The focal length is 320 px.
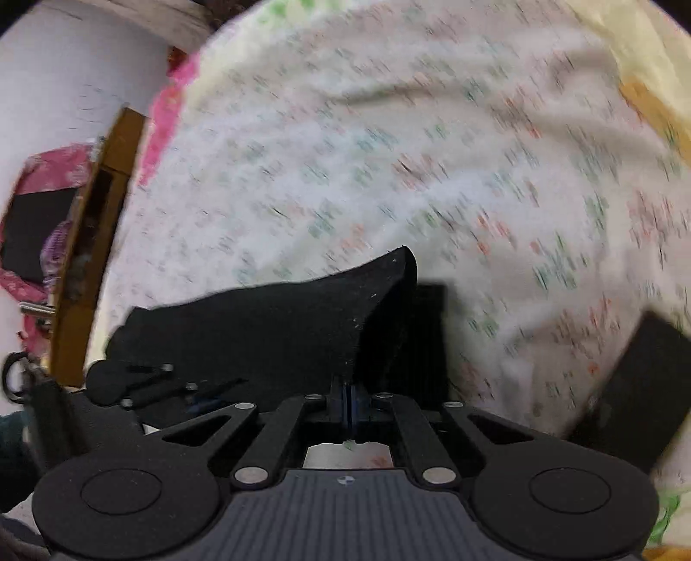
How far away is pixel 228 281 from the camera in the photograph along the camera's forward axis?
0.382m

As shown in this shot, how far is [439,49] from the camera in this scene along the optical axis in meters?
0.263

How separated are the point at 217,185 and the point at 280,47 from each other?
26.8 centimetres

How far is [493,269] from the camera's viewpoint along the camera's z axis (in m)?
0.205

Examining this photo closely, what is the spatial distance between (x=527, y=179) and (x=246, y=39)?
0.674 m

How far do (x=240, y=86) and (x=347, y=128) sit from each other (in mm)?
352

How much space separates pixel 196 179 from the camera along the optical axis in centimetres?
51.3

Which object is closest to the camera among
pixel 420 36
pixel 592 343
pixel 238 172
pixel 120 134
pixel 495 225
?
pixel 592 343

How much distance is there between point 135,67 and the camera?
4.688 feet

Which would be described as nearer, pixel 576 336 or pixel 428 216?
pixel 576 336

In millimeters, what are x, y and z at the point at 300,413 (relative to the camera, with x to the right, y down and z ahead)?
(-13, 31, 84)

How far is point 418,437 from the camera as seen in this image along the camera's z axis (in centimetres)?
6.9

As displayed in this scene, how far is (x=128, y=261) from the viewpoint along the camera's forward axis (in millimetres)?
682

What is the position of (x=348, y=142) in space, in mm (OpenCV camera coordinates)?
(0, -172, 317)

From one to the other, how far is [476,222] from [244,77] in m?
0.547

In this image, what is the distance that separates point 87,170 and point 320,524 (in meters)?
1.889

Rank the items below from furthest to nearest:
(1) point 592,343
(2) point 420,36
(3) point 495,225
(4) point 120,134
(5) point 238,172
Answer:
1. (4) point 120,134
2. (5) point 238,172
3. (2) point 420,36
4. (3) point 495,225
5. (1) point 592,343

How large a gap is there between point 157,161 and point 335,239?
2.480 feet

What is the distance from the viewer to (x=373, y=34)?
31.0cm

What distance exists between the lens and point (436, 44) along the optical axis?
265 mm

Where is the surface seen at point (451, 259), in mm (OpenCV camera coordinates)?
(75, -31, 225)

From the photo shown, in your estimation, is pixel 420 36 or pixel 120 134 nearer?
pixel 420 36

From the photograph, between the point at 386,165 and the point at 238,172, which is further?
the point at 238,172
